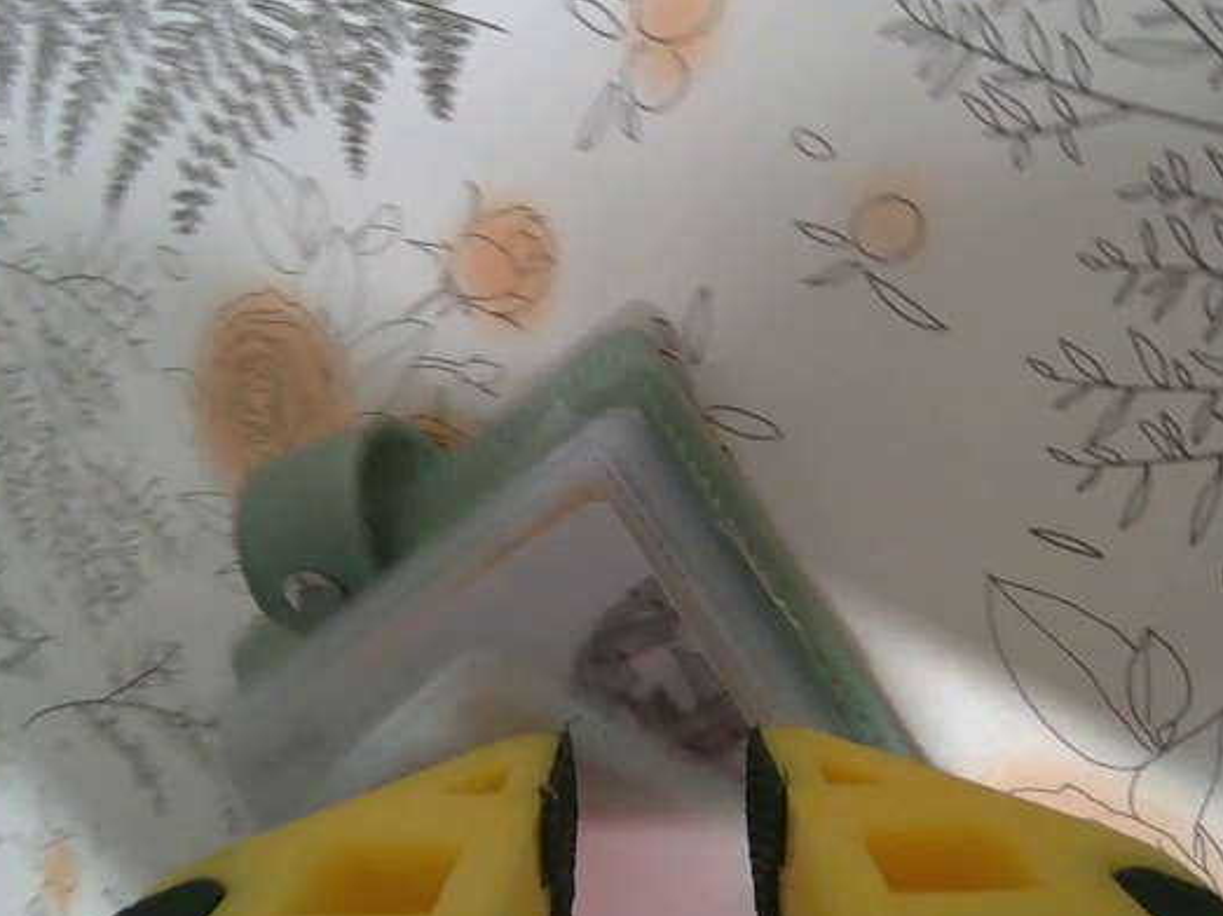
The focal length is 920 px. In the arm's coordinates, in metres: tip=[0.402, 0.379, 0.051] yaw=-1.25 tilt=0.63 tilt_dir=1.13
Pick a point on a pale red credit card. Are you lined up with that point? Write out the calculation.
Pale red credit card: pixel (650, 882)
Going straight down, the gripper lands at: (746, 705)
Offset right in the image ~ -0.014 m
Offset up in the image ~ -0.025 m
Image right, in the arm's axes = (cos(yaw), sin(yaw)) = (cos(-1.25), sin(-1.25)) = (0.315, -0.949)
Image up, in the arm's axes = (-sin(yaw), cos(yaw)) = (0.949, 0.315)
Move = offset right * image right + offset up * image up = -0.014 * (0.315, -0.949) + (-0.025) * (0.949, 0.315) = (-0.028, 0.005) m
Goal = tip + move = (0.402, 0.379) + (-0.028, 0.005) = (0.374, 0.384) m
Distance to move = sqrt((-0.028)**2 + 0.005**2) = 0.028 m
Lined up (within 0.02 m)? 0.028 >= 0.02, so no
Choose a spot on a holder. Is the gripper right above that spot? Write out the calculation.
Holder: pixel (762, 530)
Going straight down, the gripper lands at: (746, 705)
Offset right in the image ~ 0.000 m
Offset up in the image ~ 0.021 m
Image right, in the arm's axes = (cos(yaw), sin(yaw)) = (cos(-1.25), sin(-1.25)) = (0.315, -0.949)
Image up, in the arm's axes = (-sin(yaw), cos(yaw)) = (0.949, 0.315)
Move = offset right * image right + offset up * image up = 0.000 * (0.315, -0.949) + 0.021 * (0.949, 0.315) = (0.020, 0.007) m
Goal = tip + move = (0.402, 0.379) + (0.020, 0.007) = (0.422, 0.386) m
Distance to move = sqrt(0.020**2 + 0.007**2) = 0.021 m
Lined up (within 0.02 m)? 0.021 >= 0.02, so no
